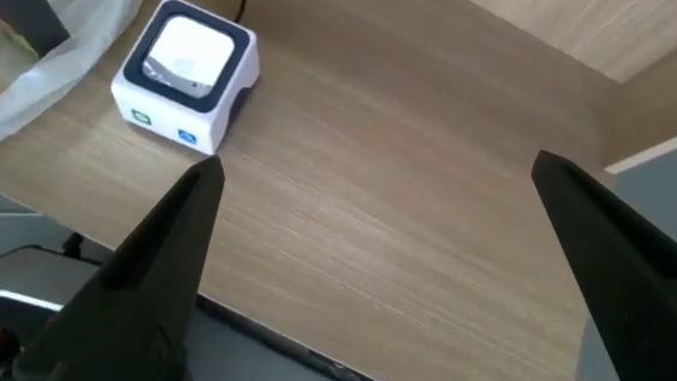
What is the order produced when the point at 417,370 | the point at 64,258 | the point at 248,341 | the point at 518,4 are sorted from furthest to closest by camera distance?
1. the point at 248,341
2. the point at 64,258
3. the point at 518,4
4. the point at 417,370

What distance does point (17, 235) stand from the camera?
3.213ft

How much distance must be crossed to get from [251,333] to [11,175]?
2.562 feet

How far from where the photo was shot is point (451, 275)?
0.405 metres

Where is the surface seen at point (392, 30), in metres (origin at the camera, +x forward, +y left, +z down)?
(0.495, -0.069, -0.201)

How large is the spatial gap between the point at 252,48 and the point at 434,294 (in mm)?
298

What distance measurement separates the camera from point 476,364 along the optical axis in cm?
38.0

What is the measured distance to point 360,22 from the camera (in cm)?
48.9

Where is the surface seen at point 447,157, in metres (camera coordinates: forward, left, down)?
(0.450, -0.125, -0.037)

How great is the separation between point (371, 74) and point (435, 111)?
8.8 centimetres

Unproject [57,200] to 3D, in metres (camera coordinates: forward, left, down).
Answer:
(0.359, 0.252, 0.009)

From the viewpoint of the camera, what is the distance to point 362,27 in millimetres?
488

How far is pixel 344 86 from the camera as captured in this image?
1.491 feet

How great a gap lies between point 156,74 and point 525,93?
0.431 metres

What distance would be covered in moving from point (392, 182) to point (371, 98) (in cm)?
10.4

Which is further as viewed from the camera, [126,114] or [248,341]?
[248,341]

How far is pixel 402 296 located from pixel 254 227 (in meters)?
0.159

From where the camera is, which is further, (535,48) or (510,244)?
(535,48)

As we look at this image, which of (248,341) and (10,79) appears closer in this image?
(10,79)

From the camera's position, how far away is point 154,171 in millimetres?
383

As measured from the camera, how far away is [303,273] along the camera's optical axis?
0.379m

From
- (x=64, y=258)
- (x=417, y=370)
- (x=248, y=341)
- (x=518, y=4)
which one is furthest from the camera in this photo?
(x=248, y=341)

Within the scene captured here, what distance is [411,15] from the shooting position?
0.508m
